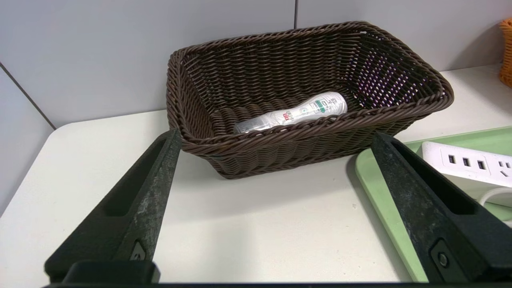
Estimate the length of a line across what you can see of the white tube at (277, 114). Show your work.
Real size ≈ 14.7 cm
Endpoints: (236, 123), (345, 100)
Apparent size = sqrt((345 - 236)^2 + (123 - 100)^2) = 111 px
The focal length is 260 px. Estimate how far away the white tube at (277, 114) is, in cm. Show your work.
Distance from the camera = focal length * real size / apparent size = 260 * 14.7 / 111 = 34.4 cm
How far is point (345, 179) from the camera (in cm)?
31.4
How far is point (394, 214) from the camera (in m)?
0.27
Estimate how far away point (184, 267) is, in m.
0.26
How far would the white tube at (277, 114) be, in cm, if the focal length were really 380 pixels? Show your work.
Distance from the camera = focal length * real size / apparent size = 380 * 14.7 / 111 = 50.3 cm
